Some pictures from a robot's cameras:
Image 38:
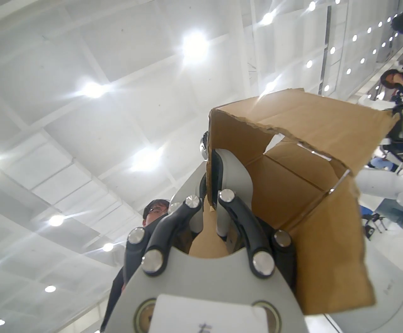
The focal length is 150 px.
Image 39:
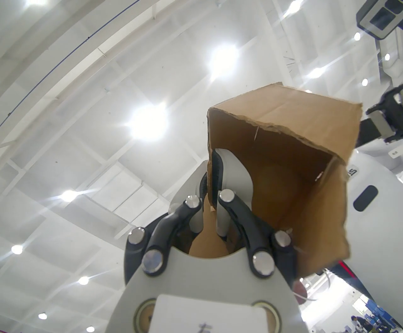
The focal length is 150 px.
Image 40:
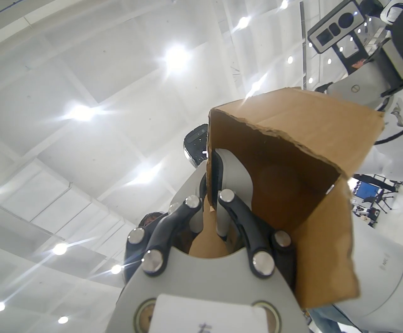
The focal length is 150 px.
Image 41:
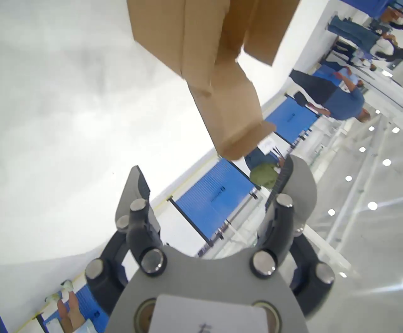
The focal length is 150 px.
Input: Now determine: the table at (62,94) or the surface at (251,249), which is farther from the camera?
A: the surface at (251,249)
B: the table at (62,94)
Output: B
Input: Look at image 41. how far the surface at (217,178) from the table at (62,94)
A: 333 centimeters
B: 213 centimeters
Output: A
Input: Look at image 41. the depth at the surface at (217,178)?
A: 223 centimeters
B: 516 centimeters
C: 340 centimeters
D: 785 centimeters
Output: C
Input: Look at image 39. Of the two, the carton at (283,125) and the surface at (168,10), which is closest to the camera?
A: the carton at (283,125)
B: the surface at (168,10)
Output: A
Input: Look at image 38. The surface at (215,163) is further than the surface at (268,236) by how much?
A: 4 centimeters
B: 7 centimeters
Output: A
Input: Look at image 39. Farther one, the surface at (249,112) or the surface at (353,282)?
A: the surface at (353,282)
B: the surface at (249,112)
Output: A
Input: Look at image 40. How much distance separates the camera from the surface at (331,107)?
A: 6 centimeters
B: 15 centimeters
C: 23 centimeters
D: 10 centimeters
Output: D
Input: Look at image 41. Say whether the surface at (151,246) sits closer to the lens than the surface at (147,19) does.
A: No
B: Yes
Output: B
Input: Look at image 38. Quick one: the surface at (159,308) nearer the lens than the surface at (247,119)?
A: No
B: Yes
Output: B
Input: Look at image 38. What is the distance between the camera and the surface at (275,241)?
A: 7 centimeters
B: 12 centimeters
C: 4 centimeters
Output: A
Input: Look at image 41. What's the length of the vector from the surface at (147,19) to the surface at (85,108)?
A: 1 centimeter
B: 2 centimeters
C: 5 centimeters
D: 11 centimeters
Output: D
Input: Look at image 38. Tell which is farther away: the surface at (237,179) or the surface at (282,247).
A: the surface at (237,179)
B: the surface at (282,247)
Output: A
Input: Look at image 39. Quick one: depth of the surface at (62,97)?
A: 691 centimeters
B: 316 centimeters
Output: B
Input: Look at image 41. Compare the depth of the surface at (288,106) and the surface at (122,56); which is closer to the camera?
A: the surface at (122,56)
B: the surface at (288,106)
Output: A
